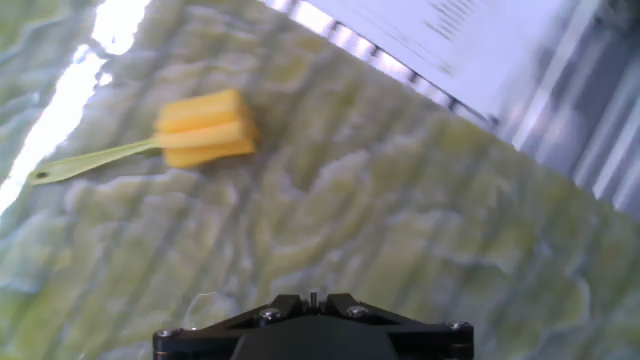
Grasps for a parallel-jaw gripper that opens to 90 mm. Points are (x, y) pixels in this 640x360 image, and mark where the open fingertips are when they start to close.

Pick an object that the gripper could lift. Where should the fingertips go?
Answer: [[198, 87], [219, 172]]

